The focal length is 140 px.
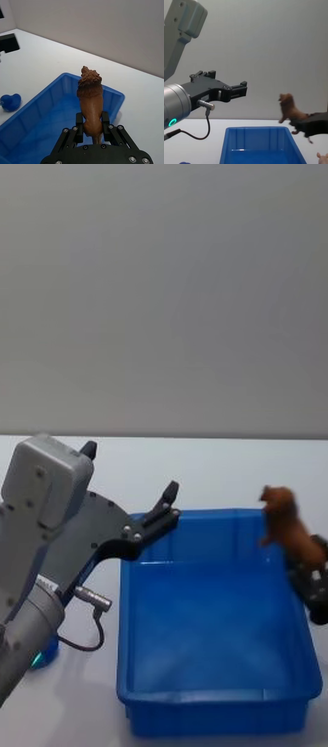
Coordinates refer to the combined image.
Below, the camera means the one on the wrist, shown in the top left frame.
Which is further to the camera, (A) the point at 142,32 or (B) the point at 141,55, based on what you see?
(B) the point at 141,55

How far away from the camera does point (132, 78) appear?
474mm

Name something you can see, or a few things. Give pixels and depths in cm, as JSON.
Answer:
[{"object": "dark-blue rounded doll", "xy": [10, 101], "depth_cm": 35.1}]

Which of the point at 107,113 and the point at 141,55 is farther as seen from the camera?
the point at 141,55

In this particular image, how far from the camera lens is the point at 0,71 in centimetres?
50.9

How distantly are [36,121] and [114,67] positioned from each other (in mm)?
346

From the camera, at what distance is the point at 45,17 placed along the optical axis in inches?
26.26

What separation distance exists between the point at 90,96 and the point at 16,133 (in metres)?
0.207

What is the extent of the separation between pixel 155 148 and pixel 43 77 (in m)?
0.394

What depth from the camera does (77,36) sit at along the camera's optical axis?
62.0cm

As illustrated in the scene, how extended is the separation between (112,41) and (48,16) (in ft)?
1.137

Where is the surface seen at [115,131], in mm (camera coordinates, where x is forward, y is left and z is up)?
(139, -35, -52)

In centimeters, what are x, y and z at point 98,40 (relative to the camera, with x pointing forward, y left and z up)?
(56.5, -7.2, 17.4)

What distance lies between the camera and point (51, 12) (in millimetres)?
631

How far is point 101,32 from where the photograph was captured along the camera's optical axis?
538mm

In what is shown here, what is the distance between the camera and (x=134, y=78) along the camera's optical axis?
1.561 feet

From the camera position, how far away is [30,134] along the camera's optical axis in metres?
0.313

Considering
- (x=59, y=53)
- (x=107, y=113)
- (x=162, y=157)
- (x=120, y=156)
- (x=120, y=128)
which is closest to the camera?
(x=120, y=156)
